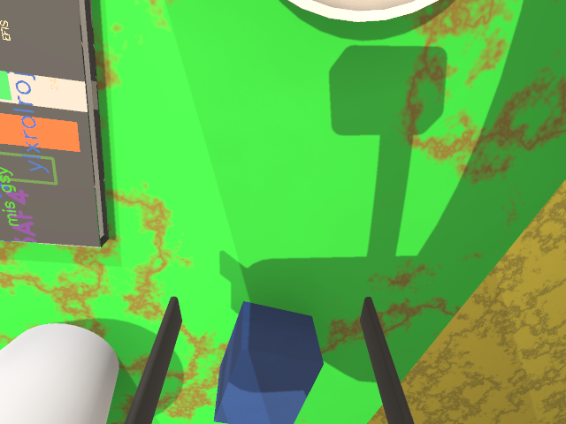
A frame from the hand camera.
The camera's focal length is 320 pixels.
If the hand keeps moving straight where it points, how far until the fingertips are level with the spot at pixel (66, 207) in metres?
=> 0.034
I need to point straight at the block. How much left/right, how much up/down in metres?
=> 0.003 to the left, 0.044 down
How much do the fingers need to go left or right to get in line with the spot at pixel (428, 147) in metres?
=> 0.077 to the right
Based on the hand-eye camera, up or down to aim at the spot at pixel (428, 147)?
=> up
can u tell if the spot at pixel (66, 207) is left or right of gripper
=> left
